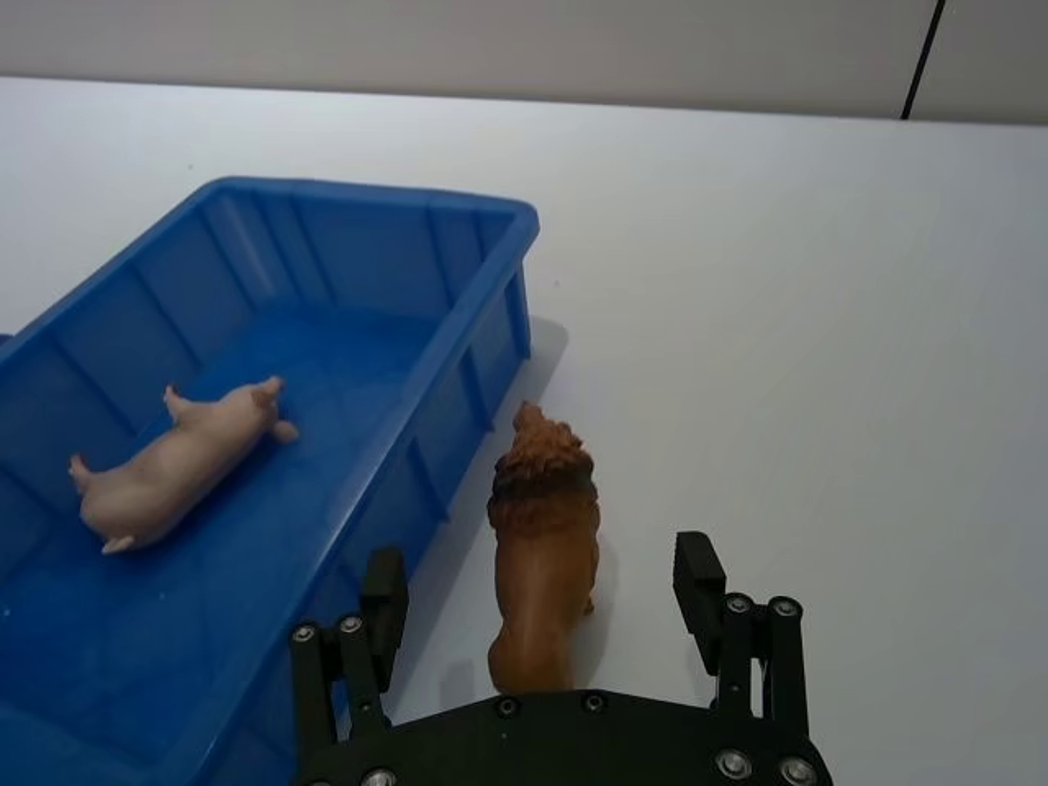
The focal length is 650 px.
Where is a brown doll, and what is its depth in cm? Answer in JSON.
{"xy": [544, 564], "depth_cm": 18.0}
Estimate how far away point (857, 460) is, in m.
0.252
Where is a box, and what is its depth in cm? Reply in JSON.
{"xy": [493, 297], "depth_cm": 23.8}
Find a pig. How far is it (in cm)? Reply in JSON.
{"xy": [172, 457], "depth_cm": 25.0}
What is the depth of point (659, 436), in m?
0.272
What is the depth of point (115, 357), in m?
0.277
